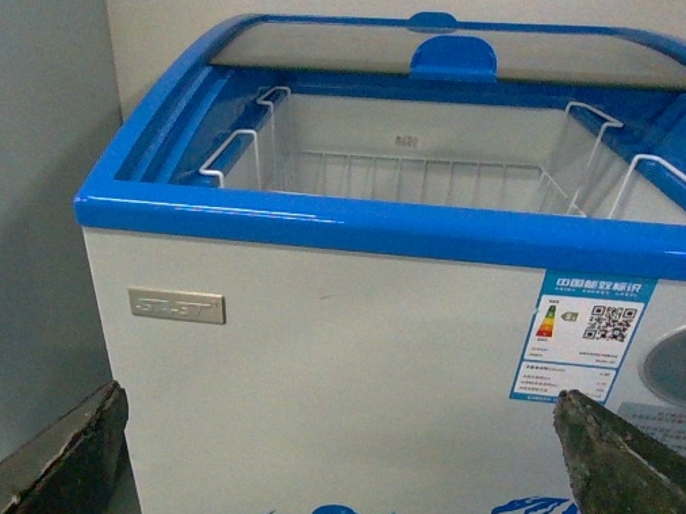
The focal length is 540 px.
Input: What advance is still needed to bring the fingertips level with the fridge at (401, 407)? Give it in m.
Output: 0.226 metres
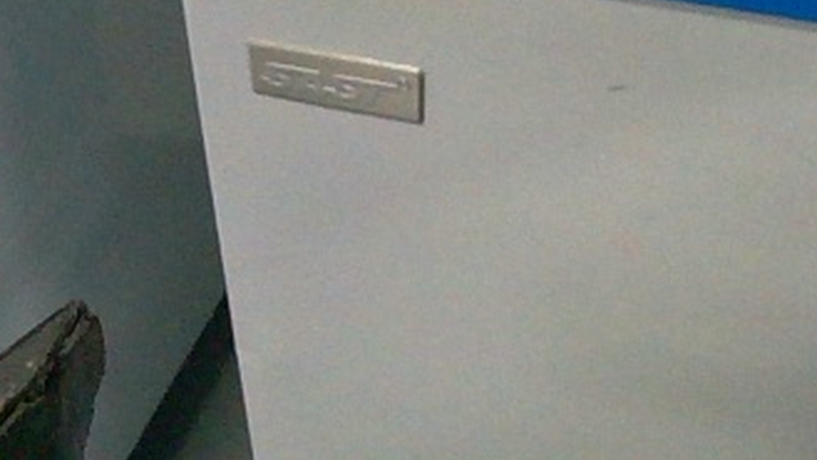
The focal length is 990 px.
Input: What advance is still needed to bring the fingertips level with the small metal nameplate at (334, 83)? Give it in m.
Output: 0.263 metres
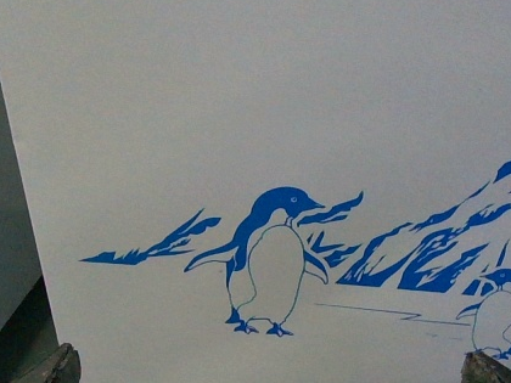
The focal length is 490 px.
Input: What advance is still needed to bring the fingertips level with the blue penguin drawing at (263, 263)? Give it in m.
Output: 0.232 metres
